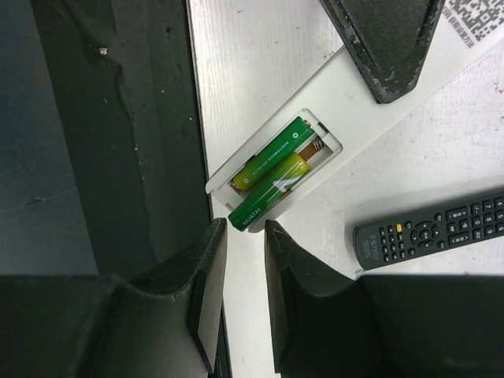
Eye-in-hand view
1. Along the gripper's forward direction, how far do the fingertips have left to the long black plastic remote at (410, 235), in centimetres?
The long black plastic remote at (410, 235): 7.0cm.
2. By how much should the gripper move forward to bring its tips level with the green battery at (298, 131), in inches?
I'd say 0.7in.
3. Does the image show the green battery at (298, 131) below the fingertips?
No.
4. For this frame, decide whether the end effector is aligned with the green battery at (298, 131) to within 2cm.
no
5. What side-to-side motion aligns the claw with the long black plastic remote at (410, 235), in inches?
Should be 6.0in to the right.
